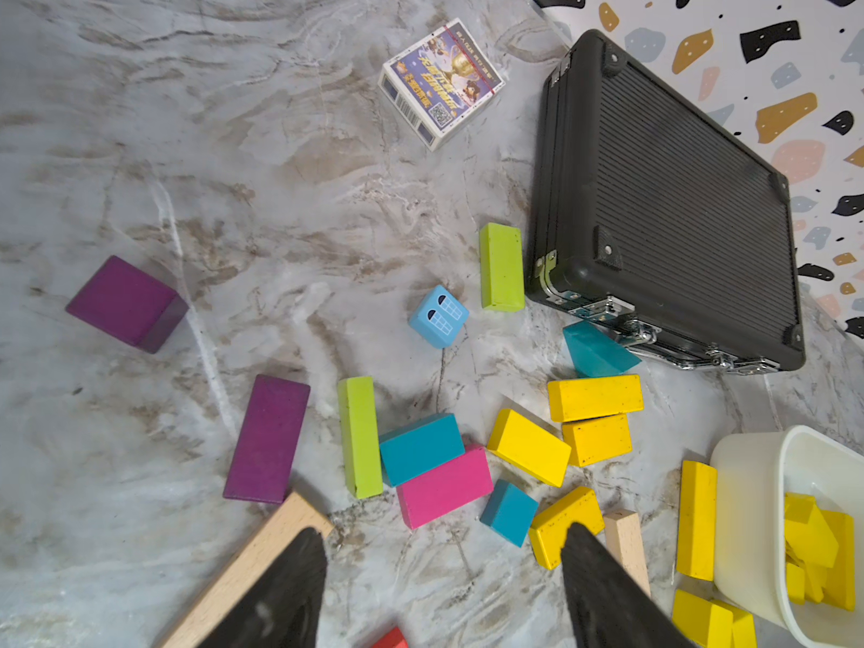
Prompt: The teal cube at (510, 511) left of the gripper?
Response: Nope.

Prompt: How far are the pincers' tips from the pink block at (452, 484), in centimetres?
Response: About 13.9 cm straight-line.

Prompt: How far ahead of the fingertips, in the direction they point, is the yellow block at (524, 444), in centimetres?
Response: The yellow block at (524, 444) is 13.5 cm ahead.

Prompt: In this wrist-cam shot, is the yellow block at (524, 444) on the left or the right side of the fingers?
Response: My answer: right.

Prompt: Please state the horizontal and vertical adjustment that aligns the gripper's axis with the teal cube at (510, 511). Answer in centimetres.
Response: The alignment correction needed for the teal cube at (510, 511) in the end effector's frame is 4.4 cm to the right and 12.0 cm down.

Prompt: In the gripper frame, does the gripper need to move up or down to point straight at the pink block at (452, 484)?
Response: To aim directly at the pink block at (452, 484), the end effector must shift, in its own frame, down.

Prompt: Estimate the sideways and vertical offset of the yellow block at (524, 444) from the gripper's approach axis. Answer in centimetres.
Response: Move 5.6 cm to the right and 9.2 cm down.

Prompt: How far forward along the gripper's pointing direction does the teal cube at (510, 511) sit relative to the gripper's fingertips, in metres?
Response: That'd be 0.106 m.

